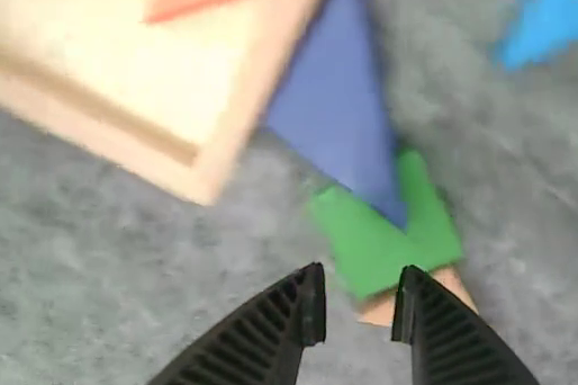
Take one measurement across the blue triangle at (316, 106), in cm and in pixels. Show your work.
Real size ≈ 3.1 cm
Opposite edges: (268, 115), (383, 94)
Apparent size = √((383 − 268)² + (115 − 94)²) = 117 px
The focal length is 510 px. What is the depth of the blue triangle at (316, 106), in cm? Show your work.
Distance = focal length × real size / apparent size = 510 × 3.1 / 117 = 13.5 cm
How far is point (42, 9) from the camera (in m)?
0.132
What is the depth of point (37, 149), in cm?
14.8
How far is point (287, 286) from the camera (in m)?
0.116
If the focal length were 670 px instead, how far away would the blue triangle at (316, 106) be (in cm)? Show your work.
Distance = focal length × real size / apparent size = 670 × 3.1 / 117 = 17.8 cm
